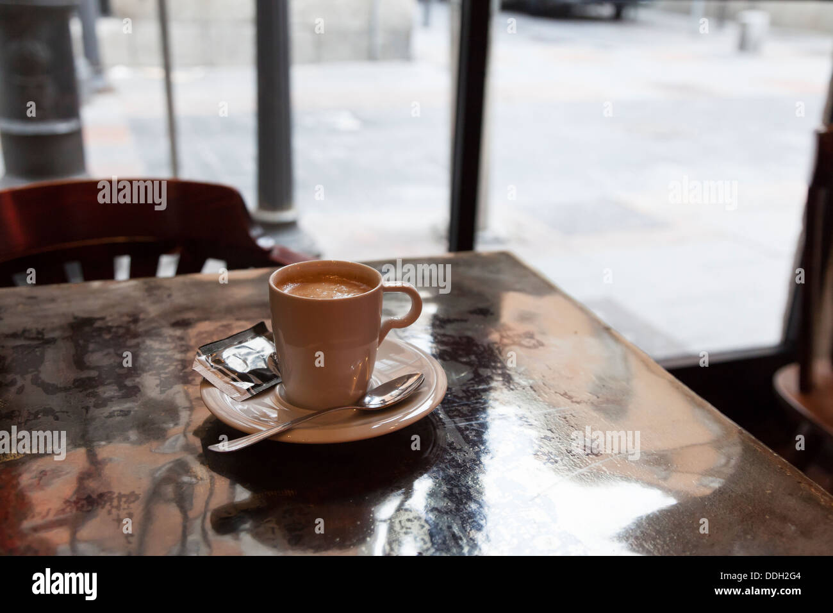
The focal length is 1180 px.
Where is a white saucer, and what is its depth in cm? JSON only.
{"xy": [340, 420], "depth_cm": 66.5}
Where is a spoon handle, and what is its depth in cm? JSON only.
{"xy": [272, 431], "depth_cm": 64.2}
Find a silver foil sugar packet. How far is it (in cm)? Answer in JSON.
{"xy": [240, 363], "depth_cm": 71.6}
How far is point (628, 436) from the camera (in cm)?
68.0
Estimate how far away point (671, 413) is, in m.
0.70
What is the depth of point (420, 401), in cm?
68.4
